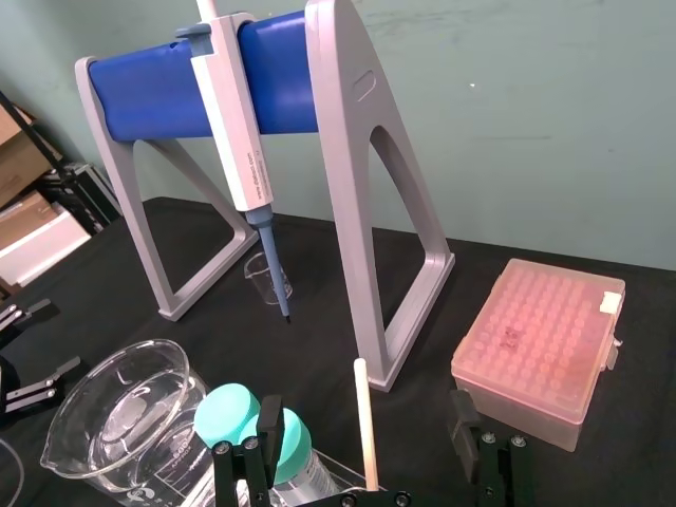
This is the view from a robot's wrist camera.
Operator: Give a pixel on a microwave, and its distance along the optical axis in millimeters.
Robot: I can't answer that: there isn't a microwave in the photo.
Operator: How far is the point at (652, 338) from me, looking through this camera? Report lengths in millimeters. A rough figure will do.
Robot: It's 312 millimetres away.
